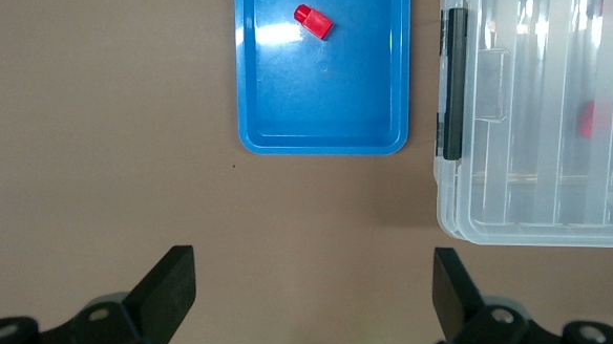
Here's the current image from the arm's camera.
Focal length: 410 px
How much left-right adjustment before the fingers are lined up with the black latch?
Answer: 14.2 cm to the right, more or less.
I'm the arm. In my wrist camera, how far is the black latch above or below where I'm pointing?
Answer: 7.6 cm up.
How far forward, along the gripper's axis, is the black latch from the tips of the jaws?
Answer: Looks like 32.2 cm.
